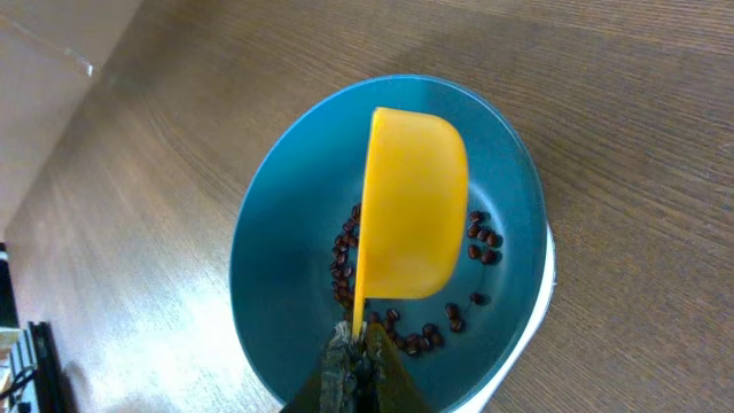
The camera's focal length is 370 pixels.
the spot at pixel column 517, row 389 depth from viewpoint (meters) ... 0.211
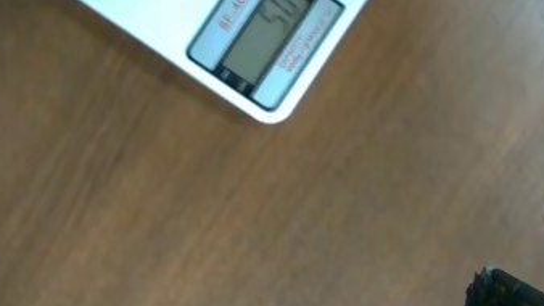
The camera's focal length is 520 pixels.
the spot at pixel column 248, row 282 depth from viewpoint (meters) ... 0.286
